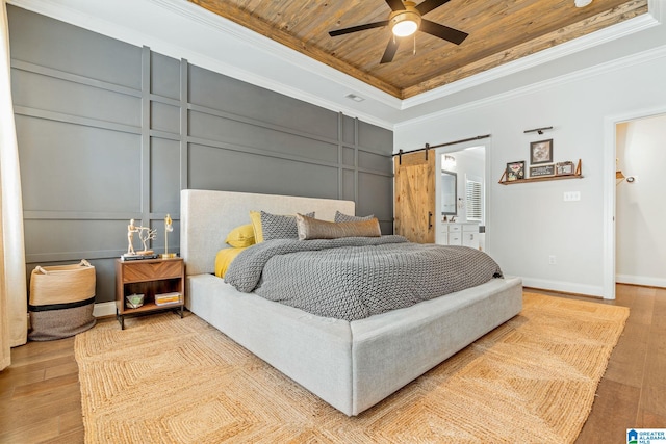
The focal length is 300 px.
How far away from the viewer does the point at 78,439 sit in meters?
1.21

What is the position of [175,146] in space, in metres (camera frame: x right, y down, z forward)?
(-1.60, -0.77, 3.07)

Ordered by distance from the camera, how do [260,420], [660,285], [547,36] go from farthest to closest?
[660,285] > [547,36] > [260,420]

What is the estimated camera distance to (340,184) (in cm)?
461

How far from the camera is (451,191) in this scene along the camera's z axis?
6578mm

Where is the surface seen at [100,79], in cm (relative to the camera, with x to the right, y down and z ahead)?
(-205, -126, 267)

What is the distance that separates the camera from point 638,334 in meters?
2.28

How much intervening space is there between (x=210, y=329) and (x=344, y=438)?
1.60m

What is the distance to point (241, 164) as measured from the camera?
3.57 meters

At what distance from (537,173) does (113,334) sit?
187 inches

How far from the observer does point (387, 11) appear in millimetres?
2850

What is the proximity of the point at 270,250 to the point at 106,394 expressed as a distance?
1153 millimetres

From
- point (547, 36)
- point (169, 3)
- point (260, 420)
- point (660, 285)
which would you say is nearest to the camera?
point (260, 420)

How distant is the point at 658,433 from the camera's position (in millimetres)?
1223

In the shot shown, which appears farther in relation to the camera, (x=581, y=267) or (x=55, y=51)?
(x=581, y=267)

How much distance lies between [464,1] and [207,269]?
11.4ft

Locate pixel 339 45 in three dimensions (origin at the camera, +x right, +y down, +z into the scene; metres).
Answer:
(0.08, -2.00, 3.43)

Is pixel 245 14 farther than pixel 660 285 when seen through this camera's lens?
No

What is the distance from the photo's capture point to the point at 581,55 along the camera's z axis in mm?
3186

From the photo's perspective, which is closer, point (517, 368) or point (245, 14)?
point (517, 368)

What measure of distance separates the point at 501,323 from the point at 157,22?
3.87 metres

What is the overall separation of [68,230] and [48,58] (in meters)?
1.41

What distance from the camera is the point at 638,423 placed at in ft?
4.22
